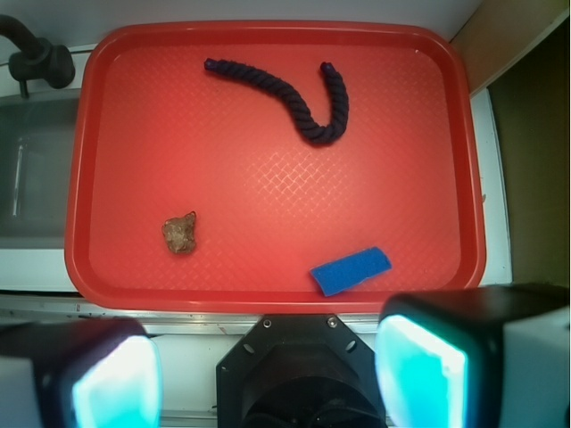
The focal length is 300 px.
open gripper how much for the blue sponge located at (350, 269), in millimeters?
About 27 millimeters, judging by the image.
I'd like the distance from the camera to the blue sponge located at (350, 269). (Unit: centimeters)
27.8 centimeters, roughly.
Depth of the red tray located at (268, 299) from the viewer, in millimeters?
Approximately 275 millimeters.
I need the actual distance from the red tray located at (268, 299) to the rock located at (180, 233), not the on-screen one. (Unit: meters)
approx 0.100 meters
